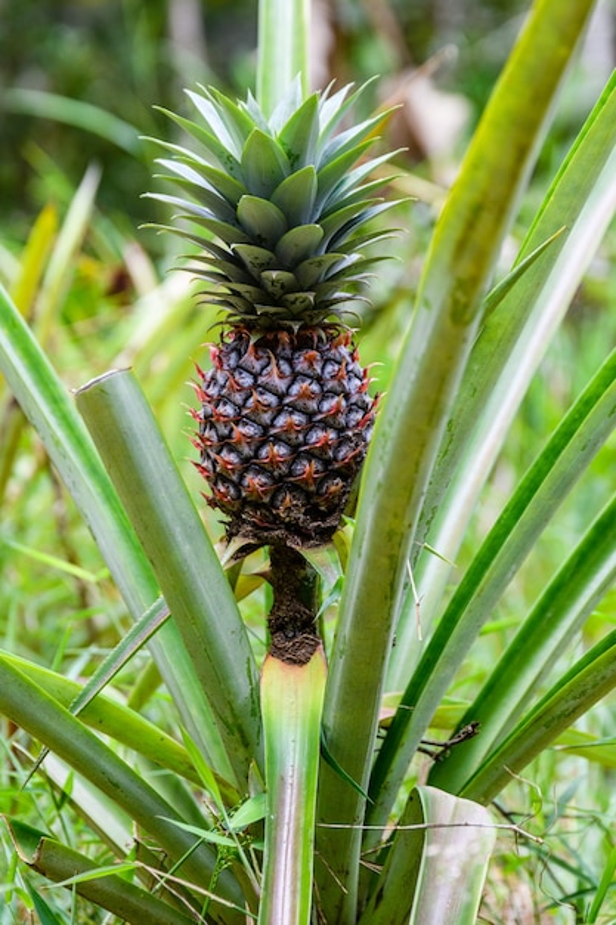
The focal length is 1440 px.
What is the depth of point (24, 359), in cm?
86.3
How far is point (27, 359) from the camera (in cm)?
86.4
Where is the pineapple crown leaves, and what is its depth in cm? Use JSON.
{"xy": [276, 204], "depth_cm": 79.5}
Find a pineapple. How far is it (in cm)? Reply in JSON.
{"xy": [281, 305], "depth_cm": 79.9}
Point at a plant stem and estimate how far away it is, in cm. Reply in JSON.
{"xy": [293, 606], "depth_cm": 81.3}
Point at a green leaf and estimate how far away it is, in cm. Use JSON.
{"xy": [178, 557], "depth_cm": 73.0}
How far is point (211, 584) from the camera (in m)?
0.74
